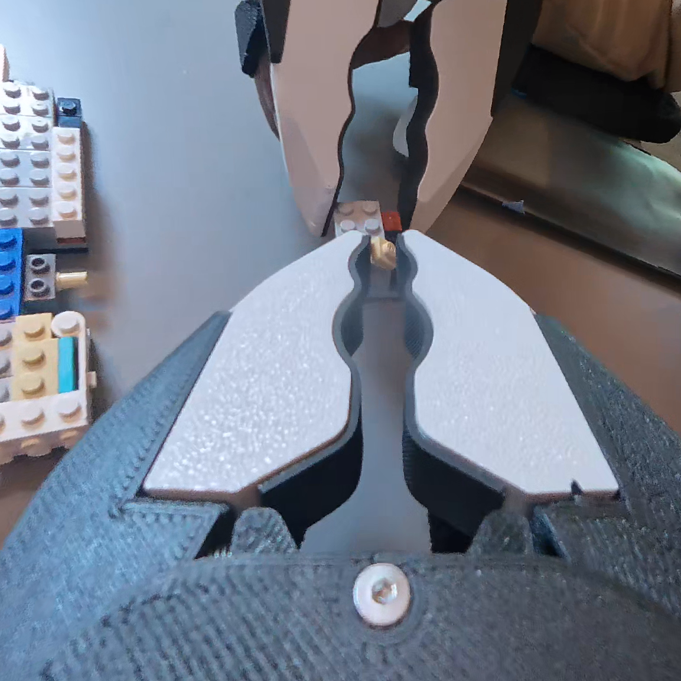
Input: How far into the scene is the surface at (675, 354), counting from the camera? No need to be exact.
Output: 24cm, roughly.
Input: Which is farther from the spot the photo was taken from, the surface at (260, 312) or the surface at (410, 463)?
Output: the surface at (260, 312)
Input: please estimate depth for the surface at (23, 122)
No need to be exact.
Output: The surface at (23, 122) sits about 17cm away.
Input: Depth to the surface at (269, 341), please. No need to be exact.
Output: I'd estimate 9cm.
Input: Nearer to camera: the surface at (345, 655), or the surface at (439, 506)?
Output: Going with the surface at (345, 655).
